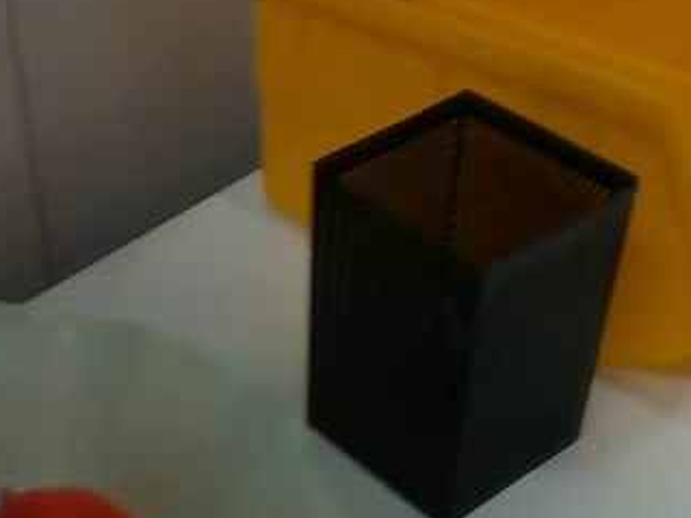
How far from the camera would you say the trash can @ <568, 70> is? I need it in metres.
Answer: Approximately 0.420m.
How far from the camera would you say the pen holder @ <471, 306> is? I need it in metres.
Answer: Approximately 0.373m.
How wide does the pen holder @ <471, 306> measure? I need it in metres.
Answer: Approximately 0.097m.
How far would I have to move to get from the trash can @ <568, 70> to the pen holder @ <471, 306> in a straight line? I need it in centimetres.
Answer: Approximately 9.9cm.
